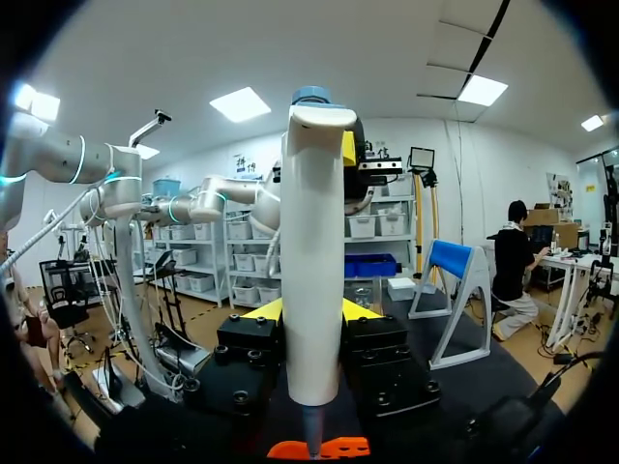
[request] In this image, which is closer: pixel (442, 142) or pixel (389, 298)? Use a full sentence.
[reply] Of pixel (442, 142) and pixel (389, 298), the lower depth value goes to pixel (389, 298).
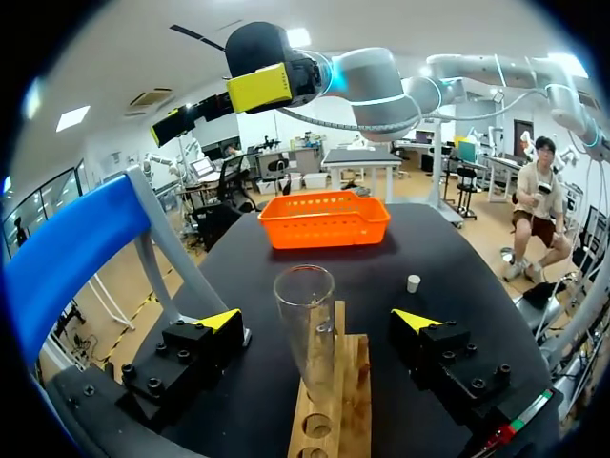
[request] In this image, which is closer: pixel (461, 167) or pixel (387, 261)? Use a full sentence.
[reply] Of pixel (461, 167) and pixel (387, 261), the lower depth value goes to pixel (387, 261).
